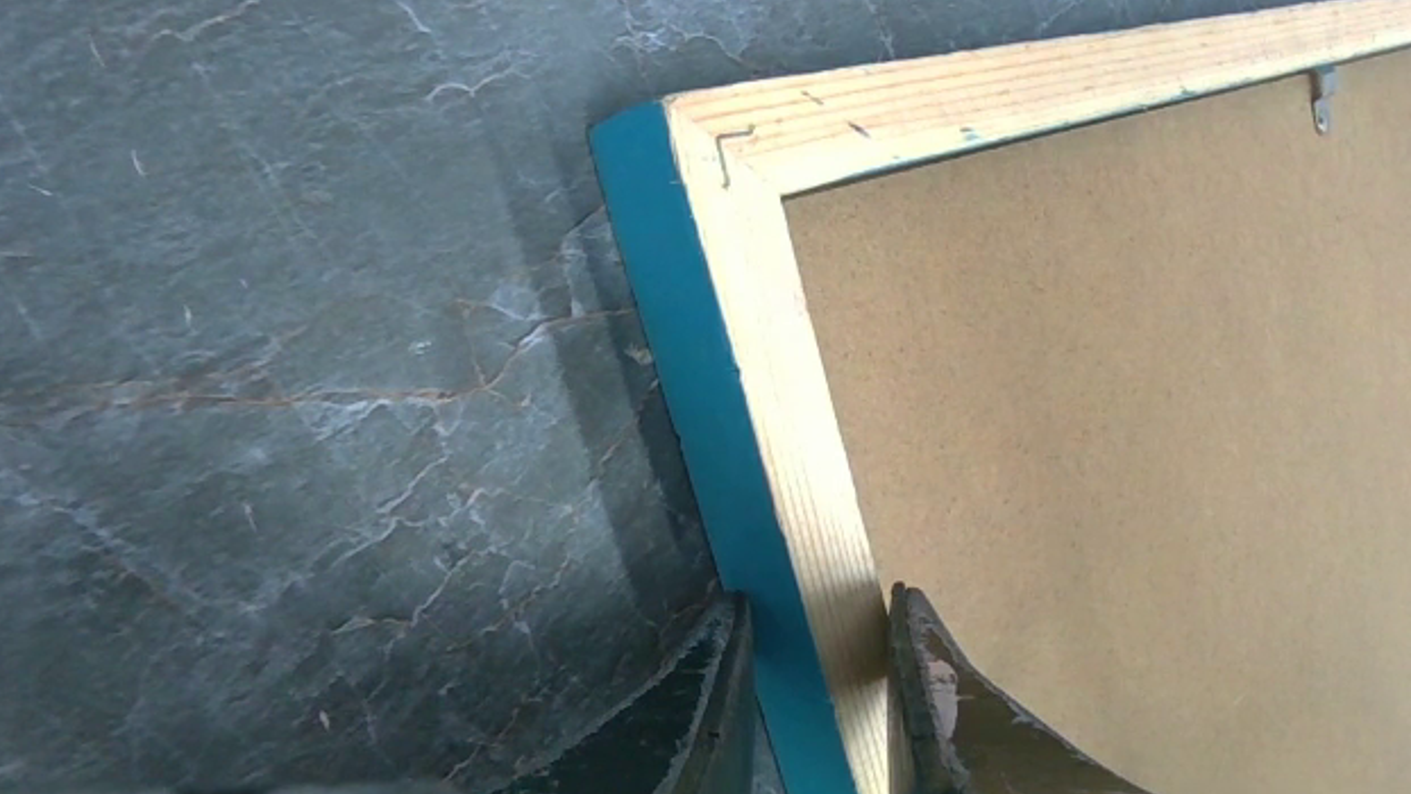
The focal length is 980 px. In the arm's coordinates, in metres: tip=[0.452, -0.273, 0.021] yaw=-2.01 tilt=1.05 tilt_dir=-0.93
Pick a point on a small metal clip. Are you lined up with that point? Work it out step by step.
Small metal clip: pixel (1328, 73)
Going straight down, the gripper lands at: (819, 613)
Error right in the picture ≈ 0.171 m
Error up in the picture ≈ 0.127 m
Picture right, in the arm's axes = (cos(yaw), sin(yaw)) = (cos(-2.01), sin(-2.01)) = (-0.425, -0.905)
Picture up, in the arm's axes = (-sin(yaw), cos(yaw)) = (0.905, -0.425)
Move = error right × picture right + error up × picture up = 0.171 × (-0.425, -0.905) + 0.127 × (0.905, -0.425) = (0.042, -0.209) m
Target = tip + move = (0.452, -0.273) + (0.042, -0.209) = (0.494, -0.482) m
Distance to move = √(0.042² + (-0.209)²) = 0.213 m
Lined up (within 0.02 m)? 0.213 ≥ 0.02, so no
